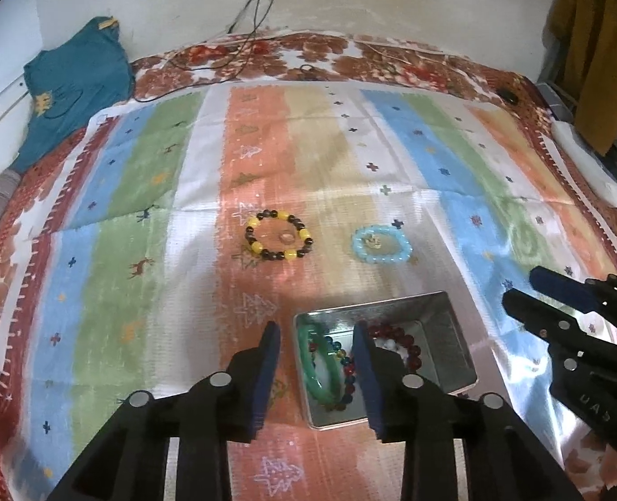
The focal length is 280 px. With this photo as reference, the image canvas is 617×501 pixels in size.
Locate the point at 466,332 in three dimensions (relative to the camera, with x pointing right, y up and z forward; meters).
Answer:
(0.174, -0.089, 0.255)

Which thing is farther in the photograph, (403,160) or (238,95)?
(238,95)

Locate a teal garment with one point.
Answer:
(74, 80)

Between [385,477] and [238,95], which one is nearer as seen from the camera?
[385,477]

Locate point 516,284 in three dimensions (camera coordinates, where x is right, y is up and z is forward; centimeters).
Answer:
(29.1, -4.4, 30.2)

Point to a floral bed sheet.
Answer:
[355,58]

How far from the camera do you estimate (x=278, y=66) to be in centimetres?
64.3

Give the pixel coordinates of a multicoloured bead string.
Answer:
[345, 370]

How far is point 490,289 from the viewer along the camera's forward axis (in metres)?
0.296

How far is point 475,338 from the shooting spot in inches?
9.71

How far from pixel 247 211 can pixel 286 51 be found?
654 mm

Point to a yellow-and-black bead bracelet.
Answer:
(277, 235)

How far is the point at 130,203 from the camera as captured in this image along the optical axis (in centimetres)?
34.0

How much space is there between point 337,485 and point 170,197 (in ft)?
1.291

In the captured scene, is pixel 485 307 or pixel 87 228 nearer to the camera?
pixel 485 307

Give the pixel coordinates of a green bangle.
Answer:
(321, 377)

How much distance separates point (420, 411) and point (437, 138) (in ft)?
1.857

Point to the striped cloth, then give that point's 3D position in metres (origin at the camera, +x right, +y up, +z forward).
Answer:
(132, 281), at (-0.208, -0.034, 0.274)

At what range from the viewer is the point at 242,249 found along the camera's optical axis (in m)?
0.313

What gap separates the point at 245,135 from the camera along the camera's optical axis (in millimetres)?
441

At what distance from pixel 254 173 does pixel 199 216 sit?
0.345 feet

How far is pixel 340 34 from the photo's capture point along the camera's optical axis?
2.346 ft

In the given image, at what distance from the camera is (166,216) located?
1.068 feet
